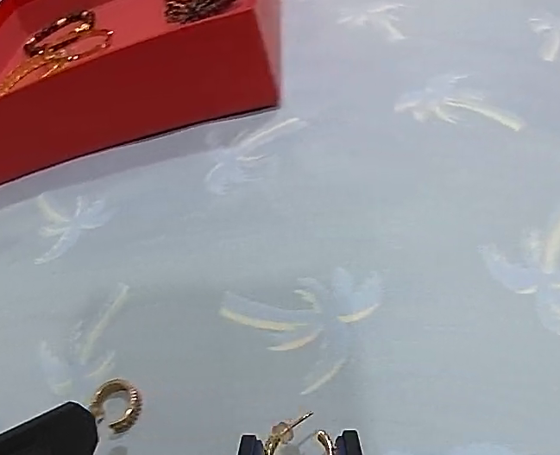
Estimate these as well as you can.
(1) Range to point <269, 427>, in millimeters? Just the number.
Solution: 145
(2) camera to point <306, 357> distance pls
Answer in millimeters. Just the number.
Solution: 157
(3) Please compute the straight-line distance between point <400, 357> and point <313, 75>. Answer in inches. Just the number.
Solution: 6.2
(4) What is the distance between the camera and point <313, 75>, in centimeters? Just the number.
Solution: 25.8
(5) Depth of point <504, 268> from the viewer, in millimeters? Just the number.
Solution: 161
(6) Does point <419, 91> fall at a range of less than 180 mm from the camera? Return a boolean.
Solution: false
